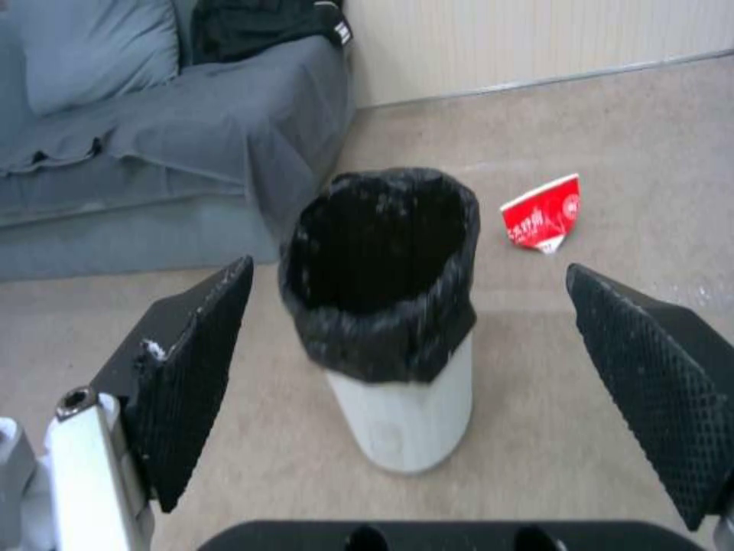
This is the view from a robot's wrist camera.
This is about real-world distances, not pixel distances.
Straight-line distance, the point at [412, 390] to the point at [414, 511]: 0.156 meters.
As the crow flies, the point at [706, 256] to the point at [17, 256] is 1.854 meters.
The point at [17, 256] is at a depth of 1.240 meters.
